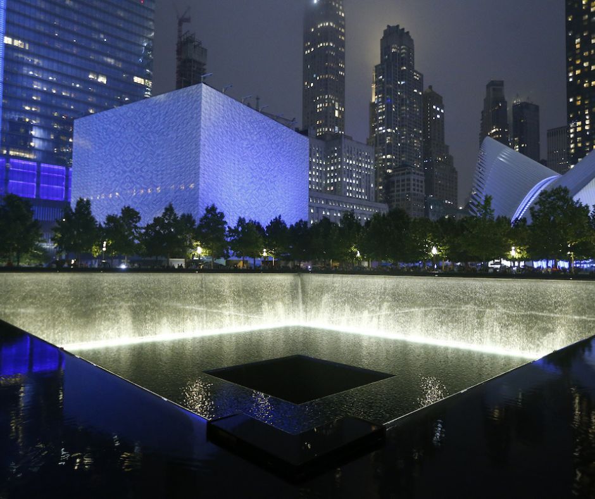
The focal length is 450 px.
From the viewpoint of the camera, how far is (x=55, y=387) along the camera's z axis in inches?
220

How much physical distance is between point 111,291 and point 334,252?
43.9 m

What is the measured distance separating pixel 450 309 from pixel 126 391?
2014 centimetres

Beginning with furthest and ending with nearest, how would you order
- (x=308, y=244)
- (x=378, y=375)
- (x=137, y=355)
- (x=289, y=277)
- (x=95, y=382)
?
(x=308, y=244), (x=289, y=277), (x=137, y=355), (x=378, y=375), (x=95, y=382)

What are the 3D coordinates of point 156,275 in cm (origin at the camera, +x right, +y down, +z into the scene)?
(-763, 142, 2439)

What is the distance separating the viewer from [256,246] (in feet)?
197

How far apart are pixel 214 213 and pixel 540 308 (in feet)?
143

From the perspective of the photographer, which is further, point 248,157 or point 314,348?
point 248,157

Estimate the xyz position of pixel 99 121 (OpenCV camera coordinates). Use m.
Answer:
(-33.19, -21.33, 75.31)

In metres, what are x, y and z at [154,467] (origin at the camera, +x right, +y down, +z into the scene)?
(-1.11, 1.68, 3.47)

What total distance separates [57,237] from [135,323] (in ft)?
104

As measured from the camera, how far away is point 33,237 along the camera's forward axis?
42562 millimetres

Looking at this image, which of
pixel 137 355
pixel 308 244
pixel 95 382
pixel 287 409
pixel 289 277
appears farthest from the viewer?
pixel 308 244

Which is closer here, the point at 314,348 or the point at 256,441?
the point at 256,441

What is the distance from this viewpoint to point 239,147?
70.4 m

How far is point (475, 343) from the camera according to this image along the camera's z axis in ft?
70.9

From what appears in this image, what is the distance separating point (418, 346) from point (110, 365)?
13.6m

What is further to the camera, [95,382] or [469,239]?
[469,239]

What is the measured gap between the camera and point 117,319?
2242 centimetres

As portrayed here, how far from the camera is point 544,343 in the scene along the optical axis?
1939 centimetres

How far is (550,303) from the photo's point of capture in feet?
65.1

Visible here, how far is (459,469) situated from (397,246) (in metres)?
51.9

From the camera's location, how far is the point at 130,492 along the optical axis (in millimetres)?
3074
